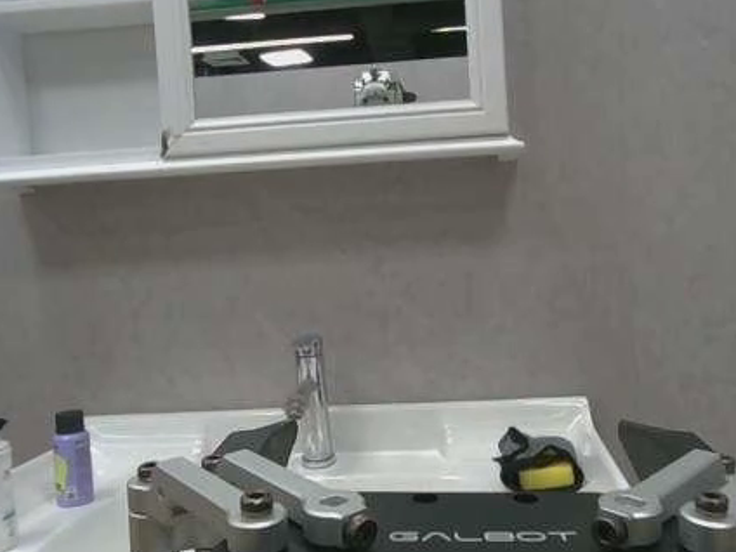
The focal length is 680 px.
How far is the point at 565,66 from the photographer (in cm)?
99.4

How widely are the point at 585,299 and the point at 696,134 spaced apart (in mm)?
297

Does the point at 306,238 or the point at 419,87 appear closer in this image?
the point at 419,87

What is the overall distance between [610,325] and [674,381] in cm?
13.1

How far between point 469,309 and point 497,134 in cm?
27.6

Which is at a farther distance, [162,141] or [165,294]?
[165,294]

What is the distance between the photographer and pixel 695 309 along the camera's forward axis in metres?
0.99

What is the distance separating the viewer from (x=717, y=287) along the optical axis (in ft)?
3.23

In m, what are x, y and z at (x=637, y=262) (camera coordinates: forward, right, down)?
(0.999, 0.409, -0.020)

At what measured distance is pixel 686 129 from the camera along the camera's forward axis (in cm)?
97.5

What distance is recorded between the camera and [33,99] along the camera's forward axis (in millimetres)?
1102

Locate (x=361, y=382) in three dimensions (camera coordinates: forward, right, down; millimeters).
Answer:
(1068, -8, 167)

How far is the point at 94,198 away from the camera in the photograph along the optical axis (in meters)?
1.11

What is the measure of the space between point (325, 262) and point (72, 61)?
503 millimetres

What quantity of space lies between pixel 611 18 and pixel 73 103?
83.5cm

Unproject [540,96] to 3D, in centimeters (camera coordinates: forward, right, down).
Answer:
(100.2, 26.0, -27.0)

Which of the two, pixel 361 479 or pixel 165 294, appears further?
pixel 165 294

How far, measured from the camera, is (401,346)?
41.55 inches

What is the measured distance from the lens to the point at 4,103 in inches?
41.38

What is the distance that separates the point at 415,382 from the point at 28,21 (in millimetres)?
794

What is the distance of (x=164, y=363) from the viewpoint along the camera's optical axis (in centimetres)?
111.0
